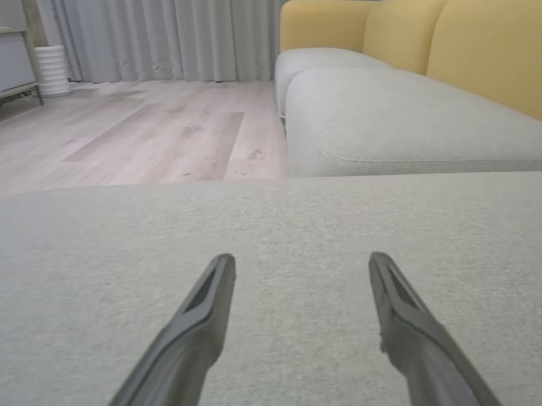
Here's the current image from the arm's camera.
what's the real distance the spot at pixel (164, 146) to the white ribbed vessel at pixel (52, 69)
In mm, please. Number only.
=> 1827
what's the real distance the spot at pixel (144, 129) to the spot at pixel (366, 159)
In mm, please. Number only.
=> 1723
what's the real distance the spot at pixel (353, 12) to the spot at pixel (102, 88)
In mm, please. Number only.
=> 2257
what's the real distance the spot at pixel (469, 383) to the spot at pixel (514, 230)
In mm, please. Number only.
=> 261
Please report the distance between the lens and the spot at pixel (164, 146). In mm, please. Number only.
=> 1744
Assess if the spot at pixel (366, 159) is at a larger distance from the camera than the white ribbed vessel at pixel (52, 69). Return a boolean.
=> false
